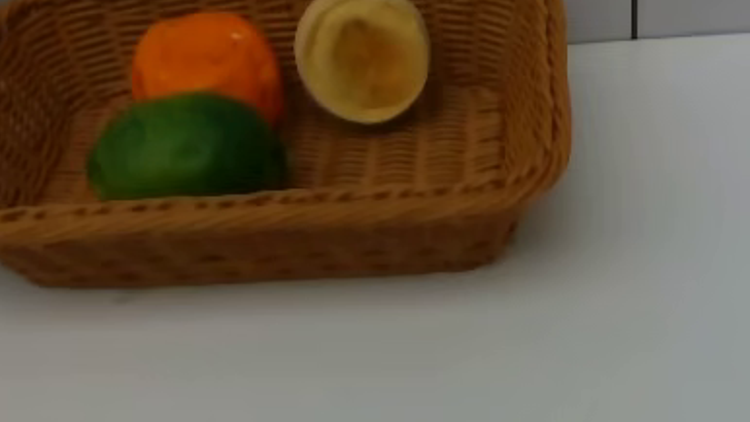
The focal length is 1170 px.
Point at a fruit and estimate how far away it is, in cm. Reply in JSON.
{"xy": [360, 43], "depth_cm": 56.0}
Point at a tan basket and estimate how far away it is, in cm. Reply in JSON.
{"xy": [430, 191], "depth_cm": 48.1}
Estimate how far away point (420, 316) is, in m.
0.52
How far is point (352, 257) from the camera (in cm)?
52.1
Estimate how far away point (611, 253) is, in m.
0.54
